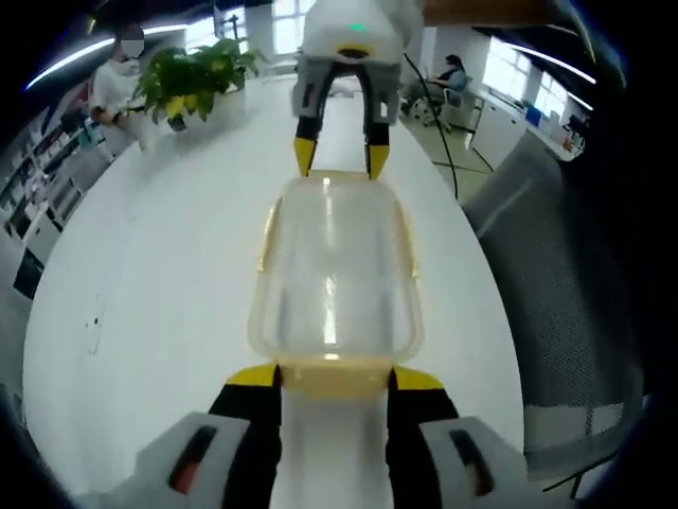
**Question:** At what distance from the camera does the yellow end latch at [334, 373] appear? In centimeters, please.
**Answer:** The camera is 10.7 centimeters from the yellow end latch at [334, 373].

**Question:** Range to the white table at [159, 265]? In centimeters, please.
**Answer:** Approximately 24.5 centimeters.

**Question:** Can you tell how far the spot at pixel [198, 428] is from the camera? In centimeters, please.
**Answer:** The spot at pixel [198, 428] sits about 4.6 centimeters away.

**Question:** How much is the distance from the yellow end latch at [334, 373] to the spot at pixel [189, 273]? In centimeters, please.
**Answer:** ~23.3 centimeters

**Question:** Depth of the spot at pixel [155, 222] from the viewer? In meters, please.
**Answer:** The camera is 0.295 meters from the spot at pixel [155, 222].

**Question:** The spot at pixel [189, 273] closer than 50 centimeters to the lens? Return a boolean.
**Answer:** True

